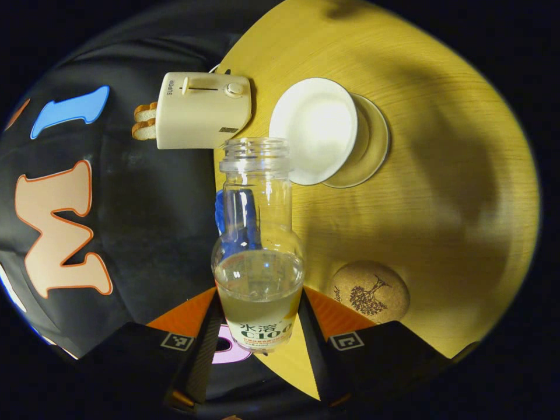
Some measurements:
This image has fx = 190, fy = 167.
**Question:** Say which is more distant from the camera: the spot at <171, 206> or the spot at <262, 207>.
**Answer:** the spot at <171, 206>

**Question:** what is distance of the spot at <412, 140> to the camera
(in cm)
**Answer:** 12 cm

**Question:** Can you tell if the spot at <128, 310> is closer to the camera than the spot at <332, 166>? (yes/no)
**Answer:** no

